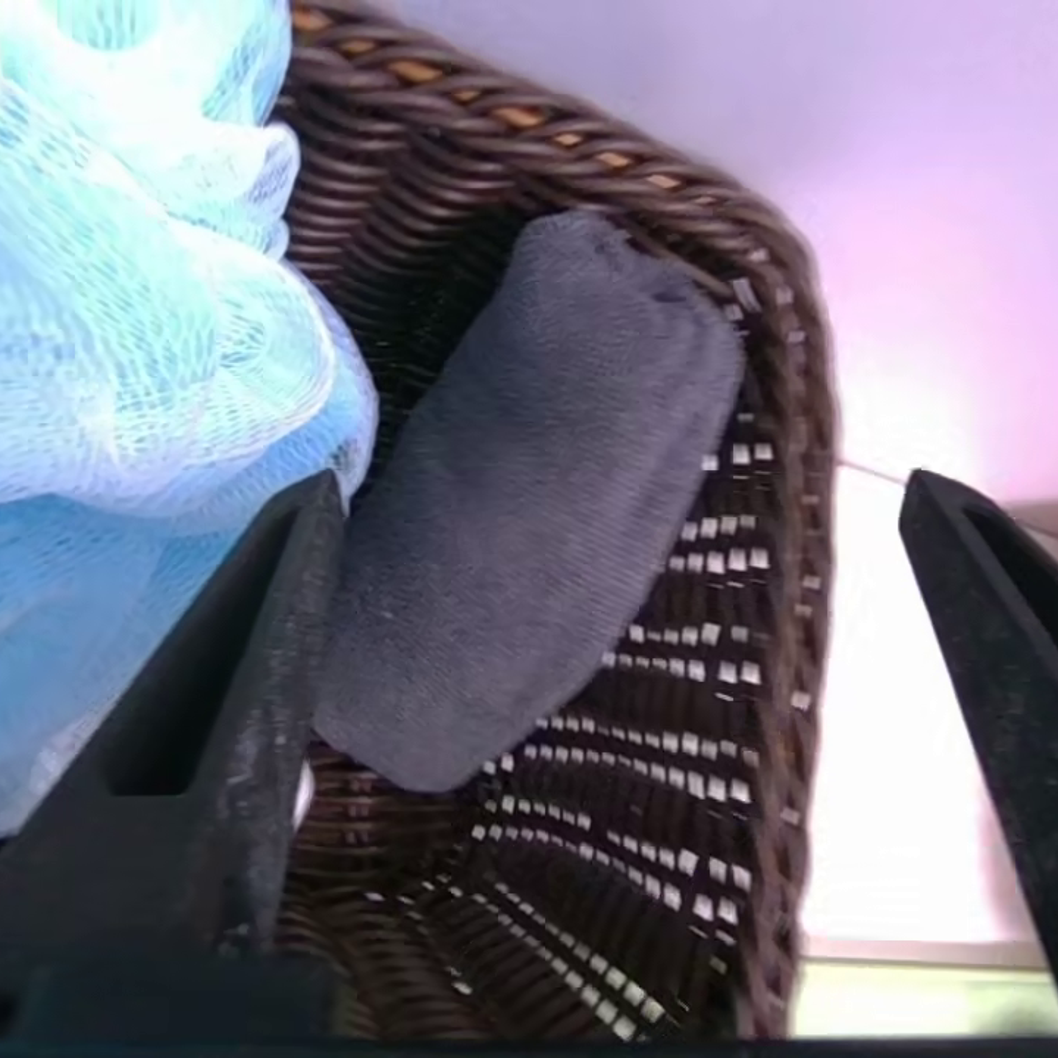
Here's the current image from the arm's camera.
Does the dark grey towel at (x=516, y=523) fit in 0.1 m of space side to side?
Yes.
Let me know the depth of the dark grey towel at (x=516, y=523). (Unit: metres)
Roughly 0.196 m.
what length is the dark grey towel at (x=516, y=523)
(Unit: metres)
Roughly 0.127 m.
